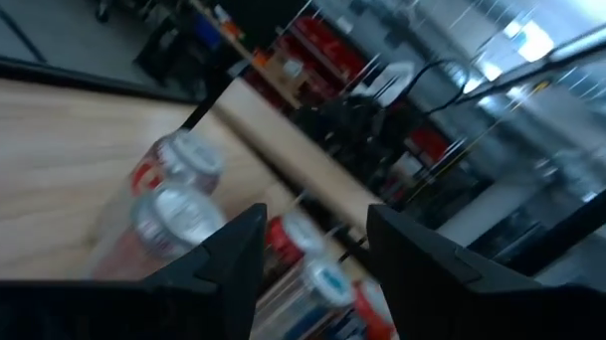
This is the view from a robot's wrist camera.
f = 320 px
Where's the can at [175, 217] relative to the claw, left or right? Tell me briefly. Left, judging by the image.
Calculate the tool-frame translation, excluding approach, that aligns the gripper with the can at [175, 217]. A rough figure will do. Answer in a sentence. It's 8 centimeters to the left and 4 centimeters down.
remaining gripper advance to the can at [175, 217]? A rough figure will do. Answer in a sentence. That'd be 8 centimeters.
